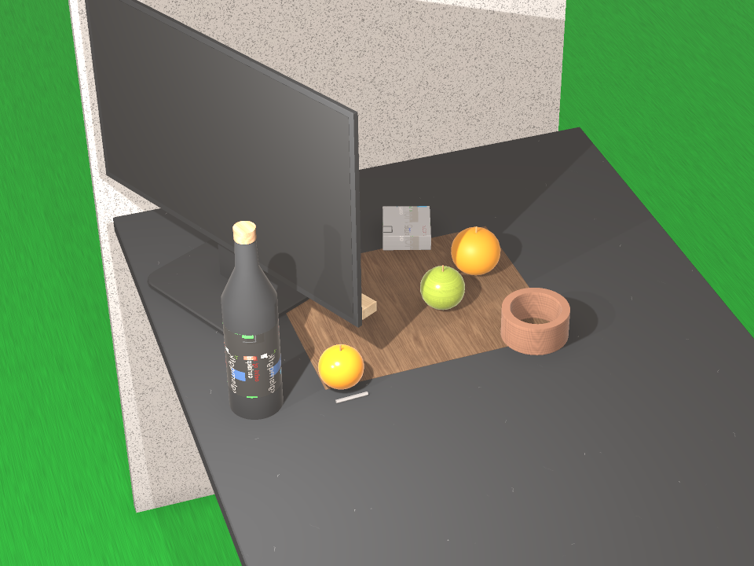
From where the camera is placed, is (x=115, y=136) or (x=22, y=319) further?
(x=22, y=319)

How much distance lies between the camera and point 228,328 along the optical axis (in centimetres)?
235.4

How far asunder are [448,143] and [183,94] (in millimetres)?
715

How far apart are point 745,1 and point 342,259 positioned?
115.78 inches

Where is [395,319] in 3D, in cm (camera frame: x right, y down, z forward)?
(2.8, 5.5, 261.4)

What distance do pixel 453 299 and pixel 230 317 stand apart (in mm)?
406

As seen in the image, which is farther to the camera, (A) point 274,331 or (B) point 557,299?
(B) point 557,299

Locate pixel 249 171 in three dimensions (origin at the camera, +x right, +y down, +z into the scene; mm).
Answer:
(-182, -159, 2491)

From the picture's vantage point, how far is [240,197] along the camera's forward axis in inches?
99.89

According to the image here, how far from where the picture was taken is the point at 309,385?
249.4 cm

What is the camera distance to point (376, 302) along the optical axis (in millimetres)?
2620

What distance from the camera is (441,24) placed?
116.73 inches

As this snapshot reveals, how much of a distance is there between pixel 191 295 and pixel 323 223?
12.97 inches

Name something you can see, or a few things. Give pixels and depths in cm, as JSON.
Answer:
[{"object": "bottle", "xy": [251, 332], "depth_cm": 234.4}, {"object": "monitor", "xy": [228, 160], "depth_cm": 251.6}]

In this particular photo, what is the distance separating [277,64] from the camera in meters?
2.90

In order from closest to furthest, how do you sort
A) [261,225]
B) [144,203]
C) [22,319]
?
[261,225], [144,203], [22,319]

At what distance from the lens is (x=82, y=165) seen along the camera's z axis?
4370 mm

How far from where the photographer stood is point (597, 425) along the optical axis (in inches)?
95.21
